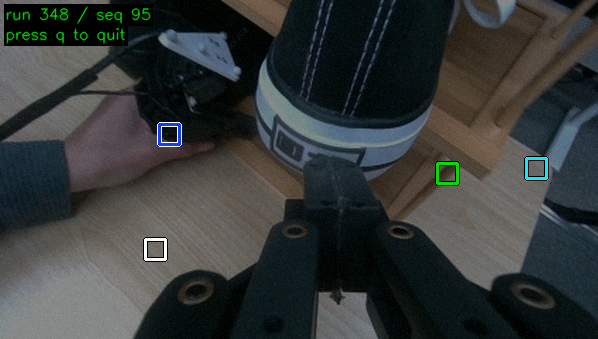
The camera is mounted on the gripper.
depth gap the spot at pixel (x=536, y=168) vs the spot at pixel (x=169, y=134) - 167 mm.
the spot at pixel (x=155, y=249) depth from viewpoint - 297 mm.
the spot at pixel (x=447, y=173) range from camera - 225 mm.
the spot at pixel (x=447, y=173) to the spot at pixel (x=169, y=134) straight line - 229 mm.
